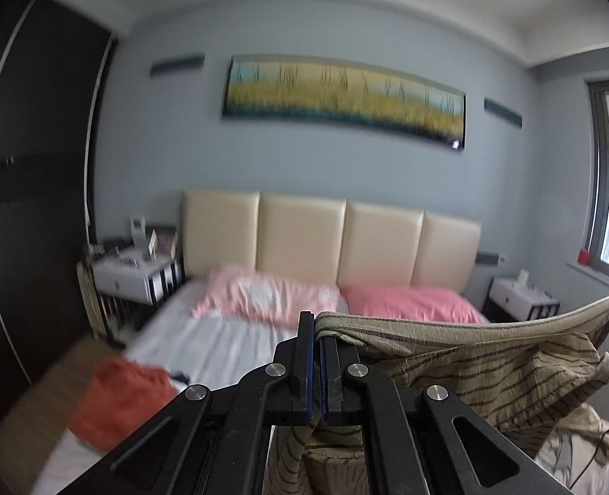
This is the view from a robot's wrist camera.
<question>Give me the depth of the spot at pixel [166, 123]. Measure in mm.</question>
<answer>Approximately 1203 millimetres.</answer>
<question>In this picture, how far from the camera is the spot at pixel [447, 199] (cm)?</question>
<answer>Approximately 135.3 centimetres.</answer>
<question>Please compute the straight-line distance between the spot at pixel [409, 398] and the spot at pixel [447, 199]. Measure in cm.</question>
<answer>Approximately 156.7 centimetres.</answer>
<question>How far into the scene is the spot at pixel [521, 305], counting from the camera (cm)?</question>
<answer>Approximately 114.1 centimetres.</answer>
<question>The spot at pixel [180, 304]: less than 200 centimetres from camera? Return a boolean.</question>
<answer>True</answer>
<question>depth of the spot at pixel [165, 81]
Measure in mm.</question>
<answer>Approximately 1127 millimetres.</answer>
